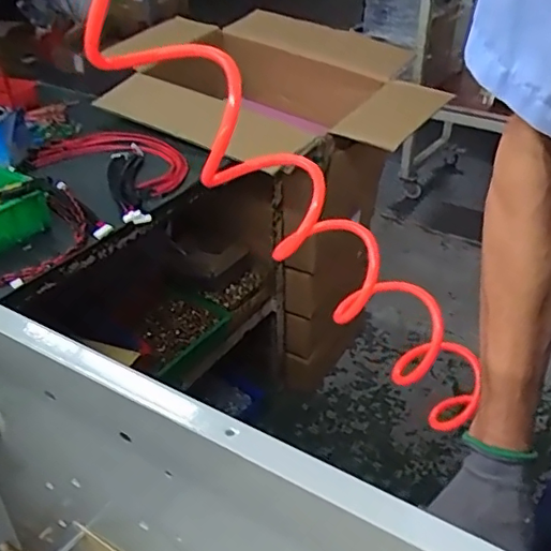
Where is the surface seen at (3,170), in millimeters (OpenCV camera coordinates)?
(-497, -191, 1136)

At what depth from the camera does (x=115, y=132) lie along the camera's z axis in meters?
1.268

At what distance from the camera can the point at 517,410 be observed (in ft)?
1.554

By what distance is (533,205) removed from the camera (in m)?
0.448

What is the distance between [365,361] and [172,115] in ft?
2.970

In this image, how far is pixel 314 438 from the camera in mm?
1568

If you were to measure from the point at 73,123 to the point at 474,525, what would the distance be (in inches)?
46.17

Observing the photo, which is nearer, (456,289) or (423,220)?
(456,289)

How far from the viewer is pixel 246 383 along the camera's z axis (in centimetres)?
161.8

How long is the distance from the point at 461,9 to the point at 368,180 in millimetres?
1558

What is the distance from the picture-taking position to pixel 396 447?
5.115ft

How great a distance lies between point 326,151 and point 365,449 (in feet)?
2.477

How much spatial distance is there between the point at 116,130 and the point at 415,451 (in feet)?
3.421

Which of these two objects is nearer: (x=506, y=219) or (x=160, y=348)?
(x=506, y=219)

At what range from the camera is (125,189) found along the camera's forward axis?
1089 mm

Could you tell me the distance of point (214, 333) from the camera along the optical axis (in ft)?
4.379

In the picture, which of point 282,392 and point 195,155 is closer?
point 195,155

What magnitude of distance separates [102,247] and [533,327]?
0.679m

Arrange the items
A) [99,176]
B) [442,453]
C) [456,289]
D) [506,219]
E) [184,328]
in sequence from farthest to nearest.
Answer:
[456,289] > [442,453] > [184,328] > [99,176] > [506,219]

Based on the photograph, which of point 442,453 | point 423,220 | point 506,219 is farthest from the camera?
point 423,220

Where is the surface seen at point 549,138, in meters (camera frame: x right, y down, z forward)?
(0.193, -0.096, 0.435)

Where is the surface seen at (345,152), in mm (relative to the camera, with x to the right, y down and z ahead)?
(149, -261, 1316)

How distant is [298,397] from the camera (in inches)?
66.41
